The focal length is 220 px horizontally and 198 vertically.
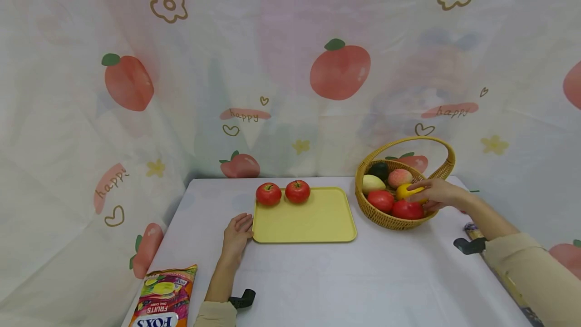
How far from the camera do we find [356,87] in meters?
0.59

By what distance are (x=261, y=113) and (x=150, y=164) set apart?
1.217 ft

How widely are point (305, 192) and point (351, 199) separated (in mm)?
170

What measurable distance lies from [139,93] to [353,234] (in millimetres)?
747

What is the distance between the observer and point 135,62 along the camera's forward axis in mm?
579

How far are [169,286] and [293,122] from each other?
576 mm

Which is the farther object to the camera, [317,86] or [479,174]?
[479,174]

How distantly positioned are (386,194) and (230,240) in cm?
46.9

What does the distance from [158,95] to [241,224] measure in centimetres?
49.0

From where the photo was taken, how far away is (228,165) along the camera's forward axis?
0.83 m

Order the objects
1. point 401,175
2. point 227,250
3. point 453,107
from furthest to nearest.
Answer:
point 401,175 > point 453,107 > point 227,250

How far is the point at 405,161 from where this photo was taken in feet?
2.51

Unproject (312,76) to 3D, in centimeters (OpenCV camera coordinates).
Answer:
(8.3, -24.8, 56.3)

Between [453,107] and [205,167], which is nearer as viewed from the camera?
[453,107]

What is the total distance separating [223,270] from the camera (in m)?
0.50

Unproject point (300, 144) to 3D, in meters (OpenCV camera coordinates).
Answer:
(0.068, -0.069, 0.718)

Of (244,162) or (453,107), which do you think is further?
(244,162)

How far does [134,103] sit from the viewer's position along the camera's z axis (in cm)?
58.9

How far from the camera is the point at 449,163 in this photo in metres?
0.60

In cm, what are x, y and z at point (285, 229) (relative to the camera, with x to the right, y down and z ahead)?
(1.6, 21.9, 65.4)

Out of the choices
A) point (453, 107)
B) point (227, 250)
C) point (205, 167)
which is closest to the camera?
point (227, 250)

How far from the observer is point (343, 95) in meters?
0.60

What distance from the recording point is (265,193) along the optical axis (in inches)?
27.49
